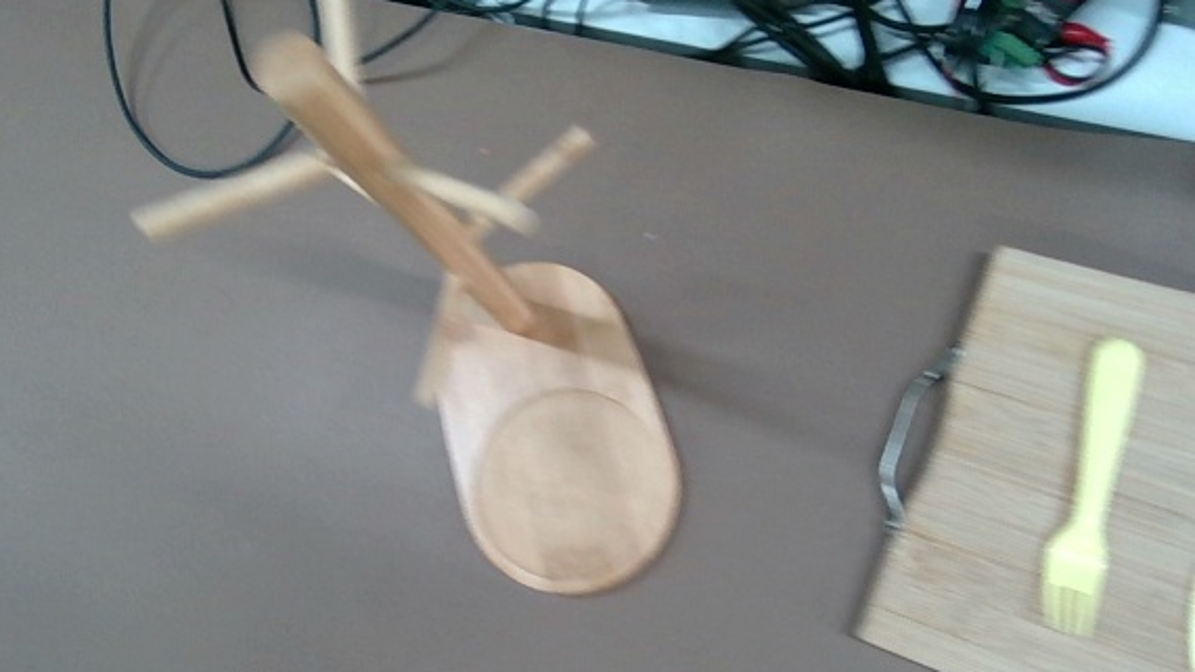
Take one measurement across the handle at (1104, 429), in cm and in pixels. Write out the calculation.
Real size ≈ 10.1 cm
Edges: (1086, 522), (1122, 339)
Size in the image = √((1122 - 1086)² + (522 - 339)²) = 187 px
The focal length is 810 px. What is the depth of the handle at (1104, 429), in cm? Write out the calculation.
Distance from the camera = focal length · real size / size in the image = 810 · 10.1 / 187 = 43.7 cm
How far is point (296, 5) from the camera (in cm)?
64.7
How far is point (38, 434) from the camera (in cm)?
63.7
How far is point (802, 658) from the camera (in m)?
0.467
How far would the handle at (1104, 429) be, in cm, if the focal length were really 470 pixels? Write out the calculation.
Distance from the camera = focal length · real size / size in the image = 470 · 10.1 / 187 = 25.4 cm
